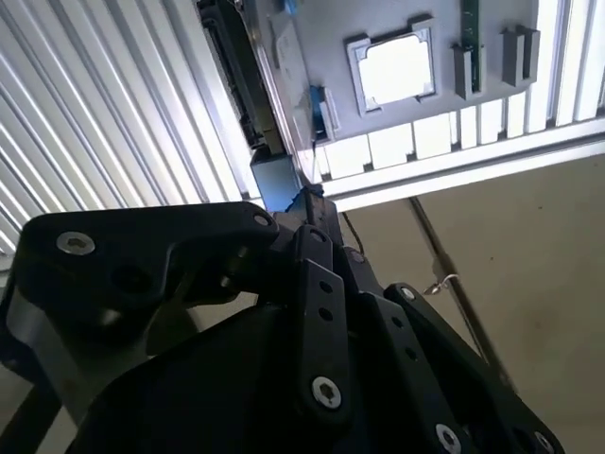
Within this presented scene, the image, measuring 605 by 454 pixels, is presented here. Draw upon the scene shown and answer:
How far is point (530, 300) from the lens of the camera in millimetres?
1482

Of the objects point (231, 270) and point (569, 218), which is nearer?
point (231, 270)

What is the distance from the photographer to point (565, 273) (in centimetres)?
140.7

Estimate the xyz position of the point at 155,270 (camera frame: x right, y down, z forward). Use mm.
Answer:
(-30, 9, 77)

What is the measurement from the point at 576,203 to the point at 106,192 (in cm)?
140.2

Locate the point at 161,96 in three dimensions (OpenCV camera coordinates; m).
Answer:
(-0.118, -0.108, 0.313)

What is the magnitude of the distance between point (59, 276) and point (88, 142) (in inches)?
12.70

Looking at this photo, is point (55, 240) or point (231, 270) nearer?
point (55, 240)

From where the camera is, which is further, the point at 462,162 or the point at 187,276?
the point at 462,162

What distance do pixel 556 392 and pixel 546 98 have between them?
5.698ft

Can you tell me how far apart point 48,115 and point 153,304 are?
1.107ft

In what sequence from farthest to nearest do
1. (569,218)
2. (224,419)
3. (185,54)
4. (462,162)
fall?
1. (569,218)
2. (462,162)
3. (185,54)
4. (224,419)

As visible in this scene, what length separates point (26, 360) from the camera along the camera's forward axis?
2.91 inches

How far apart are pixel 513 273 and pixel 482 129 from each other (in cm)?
129.9

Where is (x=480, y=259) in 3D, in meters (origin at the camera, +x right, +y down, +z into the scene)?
(0.662, 0.127, 1.373)

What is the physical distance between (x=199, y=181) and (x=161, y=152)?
1.70 inches

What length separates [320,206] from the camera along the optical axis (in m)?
0.154

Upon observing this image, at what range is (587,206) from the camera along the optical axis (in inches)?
48.61

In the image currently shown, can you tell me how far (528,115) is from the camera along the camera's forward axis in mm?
314

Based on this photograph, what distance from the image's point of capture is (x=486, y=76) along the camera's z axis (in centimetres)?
28.4

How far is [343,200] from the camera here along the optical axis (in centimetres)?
36.3

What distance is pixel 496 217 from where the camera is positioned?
126.4cm

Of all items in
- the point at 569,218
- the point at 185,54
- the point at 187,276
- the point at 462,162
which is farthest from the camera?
the point at 569,218
